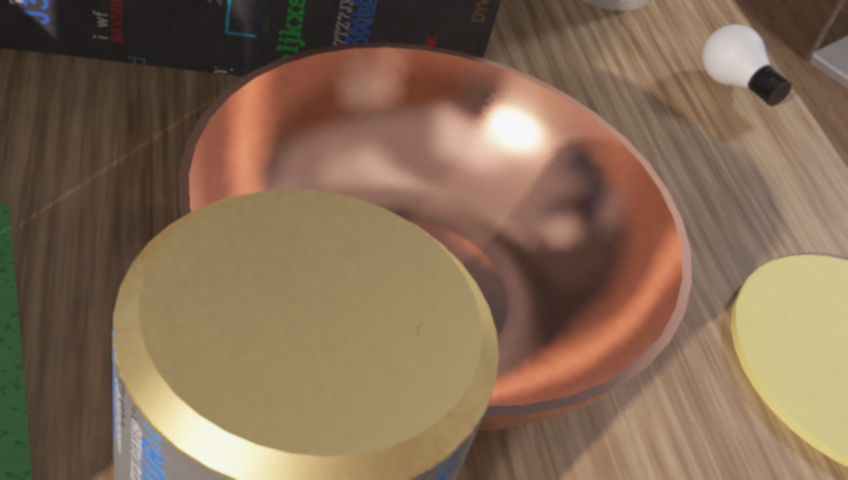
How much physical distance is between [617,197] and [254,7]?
0.154m

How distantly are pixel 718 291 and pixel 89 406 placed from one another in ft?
0.741

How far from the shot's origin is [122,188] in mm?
349

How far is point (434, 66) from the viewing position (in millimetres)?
367

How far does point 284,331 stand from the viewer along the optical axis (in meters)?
0.166

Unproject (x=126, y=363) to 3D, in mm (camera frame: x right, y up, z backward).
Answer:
(-47, -19, -159)

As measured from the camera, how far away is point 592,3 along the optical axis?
50.3 centimetres

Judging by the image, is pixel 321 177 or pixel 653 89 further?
pixel 653 89

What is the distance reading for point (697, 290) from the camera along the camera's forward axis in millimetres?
375

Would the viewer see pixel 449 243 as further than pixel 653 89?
No

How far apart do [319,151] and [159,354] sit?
0.678ft

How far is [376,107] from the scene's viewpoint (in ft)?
1.206

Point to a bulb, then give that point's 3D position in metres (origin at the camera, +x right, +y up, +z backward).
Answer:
(744,63), at (0.145, 0.080, -0.458)

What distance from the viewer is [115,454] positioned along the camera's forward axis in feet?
0.599

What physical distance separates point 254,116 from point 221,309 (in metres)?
0.180

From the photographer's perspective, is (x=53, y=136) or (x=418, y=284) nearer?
(x=418, y=284)

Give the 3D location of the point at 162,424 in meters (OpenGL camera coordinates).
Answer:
(-0.040, -0.028, -0.153)

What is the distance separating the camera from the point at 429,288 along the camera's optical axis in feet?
0.588
